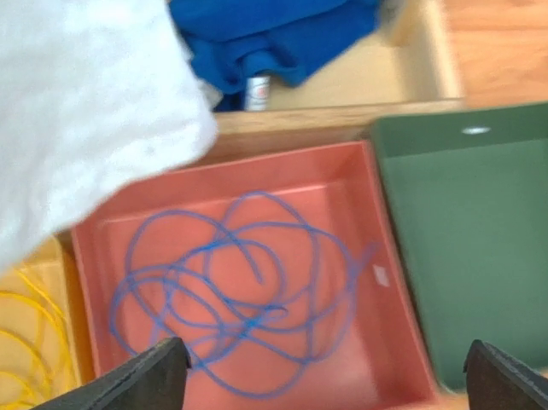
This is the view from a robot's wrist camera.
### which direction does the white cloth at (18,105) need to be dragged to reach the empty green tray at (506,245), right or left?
Right.

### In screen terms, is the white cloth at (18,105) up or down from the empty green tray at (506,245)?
Up.

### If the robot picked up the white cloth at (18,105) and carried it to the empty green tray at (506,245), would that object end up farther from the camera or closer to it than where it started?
Farther.

